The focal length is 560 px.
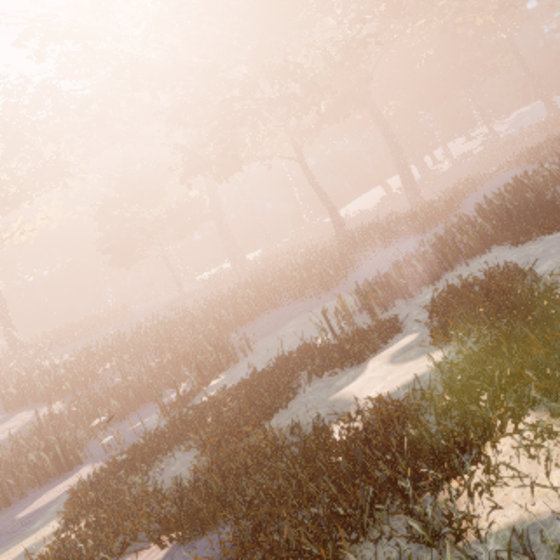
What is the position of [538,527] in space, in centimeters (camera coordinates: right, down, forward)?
(219, 203, 491)

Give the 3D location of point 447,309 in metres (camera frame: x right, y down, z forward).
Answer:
(3.61, 0.56, 11.92)

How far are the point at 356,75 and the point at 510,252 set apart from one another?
1473 inches

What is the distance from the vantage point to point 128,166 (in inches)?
2048

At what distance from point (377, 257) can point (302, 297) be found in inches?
197

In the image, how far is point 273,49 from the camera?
42463 millimetres

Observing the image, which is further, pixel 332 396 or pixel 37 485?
pixel 37 485

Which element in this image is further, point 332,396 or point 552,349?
point 332,396

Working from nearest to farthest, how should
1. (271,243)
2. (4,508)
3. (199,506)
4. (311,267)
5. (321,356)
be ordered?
1. (199,506)
2. (321,356)
3. (4,508)
4. (311,267)
5. (271,243)

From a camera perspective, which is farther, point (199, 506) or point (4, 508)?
point (4, 508)

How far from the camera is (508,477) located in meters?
5.60

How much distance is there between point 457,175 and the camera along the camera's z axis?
5825cm

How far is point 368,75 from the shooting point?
44.6m

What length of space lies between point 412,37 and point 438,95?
10345 mm

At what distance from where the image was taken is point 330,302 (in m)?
27.4

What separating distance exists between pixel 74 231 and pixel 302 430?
216 feet

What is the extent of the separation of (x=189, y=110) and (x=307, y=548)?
117 feet

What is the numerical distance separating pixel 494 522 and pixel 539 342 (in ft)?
10.3

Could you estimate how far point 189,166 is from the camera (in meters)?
42.1

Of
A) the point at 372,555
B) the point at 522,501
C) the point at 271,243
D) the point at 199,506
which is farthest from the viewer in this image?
the point at 271,243

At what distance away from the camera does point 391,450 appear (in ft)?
25.1

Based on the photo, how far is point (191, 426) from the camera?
15912mm

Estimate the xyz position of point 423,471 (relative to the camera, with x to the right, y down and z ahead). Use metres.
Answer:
(1.57, 2.00, 6.29)
